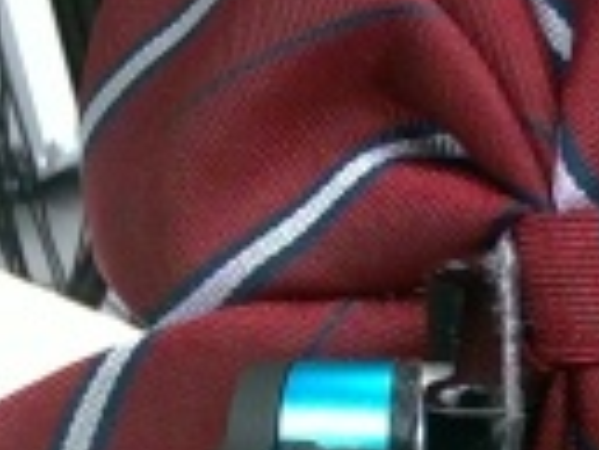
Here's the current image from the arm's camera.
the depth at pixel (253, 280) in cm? 12.9
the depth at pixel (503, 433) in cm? 7.6
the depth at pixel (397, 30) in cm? 11.7
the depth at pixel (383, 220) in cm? 12.2
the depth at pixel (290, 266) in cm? 12.7
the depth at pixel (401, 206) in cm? 12.1
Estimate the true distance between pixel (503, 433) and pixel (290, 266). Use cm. 5.5
